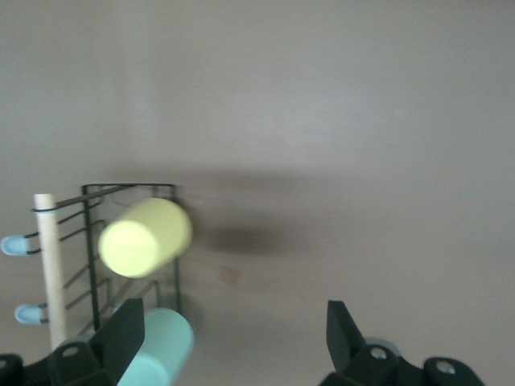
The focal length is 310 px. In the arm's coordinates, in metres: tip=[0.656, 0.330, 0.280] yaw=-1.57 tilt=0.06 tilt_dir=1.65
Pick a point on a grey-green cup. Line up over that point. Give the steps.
Grey-green cup: pixel (153, 350)
Spot straight below the gripper: (261, 211)
Error right in the picture ≈ -0.112 m
Error up in the picture ≈ -0.127 m
Picture right, in the arm's axes = (cos(yaw), sin(yaw)) = (cos(-1.57), sin(-1.57)) = (0.001, -1.000)
Picture up, in the arm's axes = (-sin(yaw), cos(yaw)) = (1.000, 0.001)
Move = error right × picture right + error up × picture up = -0.112 × (0.001, -1.000) + (-0.127) × (1.000, 0.001) = (-0.127, 0.112) m
Target = tip + move = (0.656, 0.330) + (-0.127, 0.112) = (0.529, 0.442) m
Length of the move = √((-0.127)² + 0.112²) = 0.169 m
Lined up before moving (within 0.02 m)? 0.169 ≥ 0.02, so no
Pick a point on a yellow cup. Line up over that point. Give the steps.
Yellow cup: pixel (145, 237)
Spot straight below the gripper: (261, 211)
Error right in the picture ≈ -0.108 m
Error up in the picture ≈ 0.001 m
Picture right, in the arm's axes = (cos(yaw), sin(yaw)) = (cos(-1.57), sin(-1.57)) = (0.001, -1.000)
Picture up, in the arm's axes = (-sin(yaw), cos(yaw)) = (1.000, 0.001)
Move = error right × picture right + error up × picture up = -0.108 × (0.001, -1.000) + 0.001 × (1.000, 0.001) = (0.001, 0.108) m
Target = tip + move = (0.656, 0.330) + (0.001, 0.108) = (0.657, 0.438) m
Length of the move = √(0.001² + 0.108²) = 0.108 m
Lined up before moving (within 0.02 m)? 0.108 ≥ 0.02, so no
